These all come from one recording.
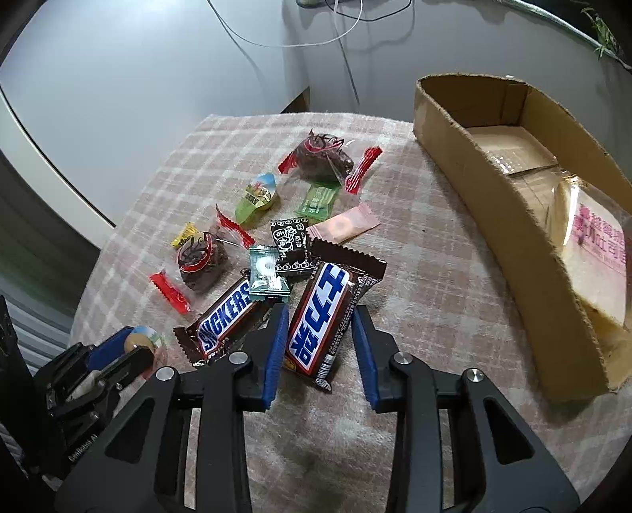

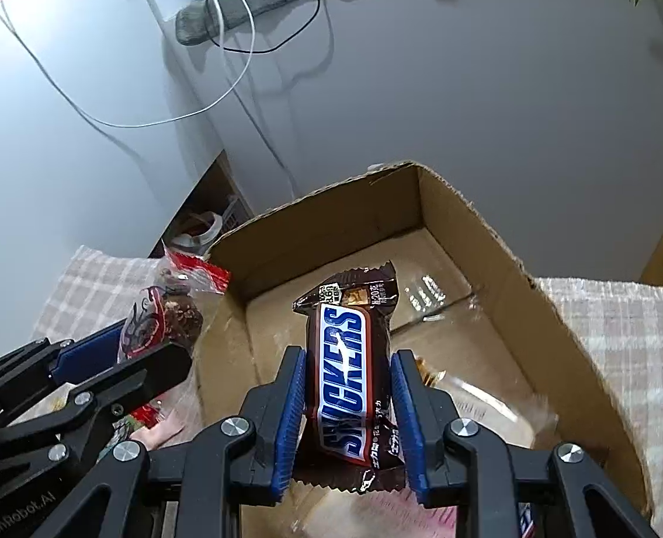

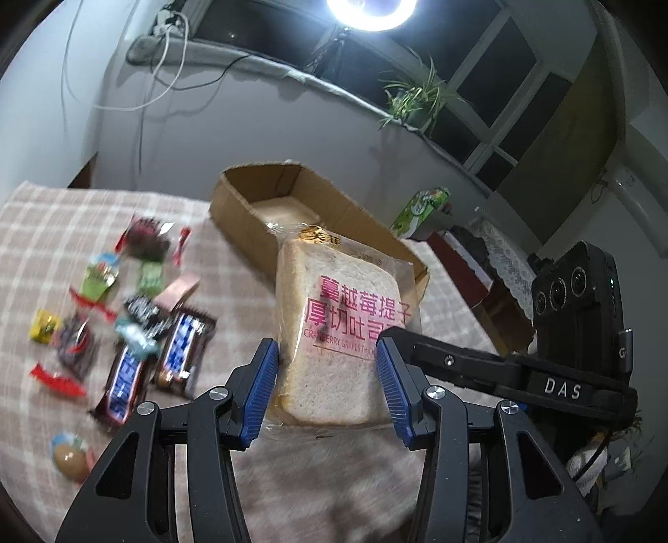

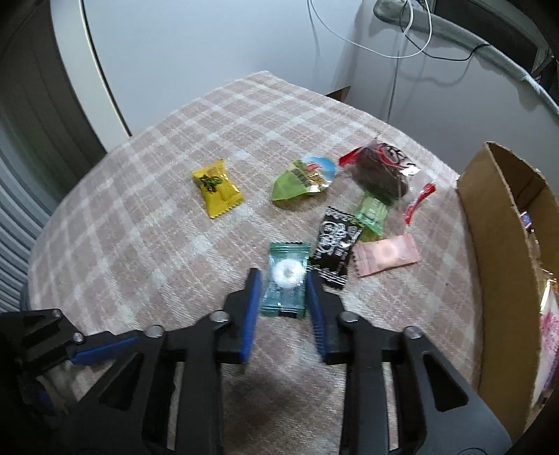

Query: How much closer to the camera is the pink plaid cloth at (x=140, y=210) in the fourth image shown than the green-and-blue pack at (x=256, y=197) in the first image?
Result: 31 mm
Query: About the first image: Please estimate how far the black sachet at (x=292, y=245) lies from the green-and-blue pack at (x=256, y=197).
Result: Around 53 mm
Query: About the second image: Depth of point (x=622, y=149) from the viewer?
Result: Around 433 mm
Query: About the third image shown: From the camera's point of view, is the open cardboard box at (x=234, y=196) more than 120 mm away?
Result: Yes
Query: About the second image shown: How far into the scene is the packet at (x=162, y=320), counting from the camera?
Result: Around 134 mm
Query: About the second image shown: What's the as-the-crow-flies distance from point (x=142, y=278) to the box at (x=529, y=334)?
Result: Around 346 mm
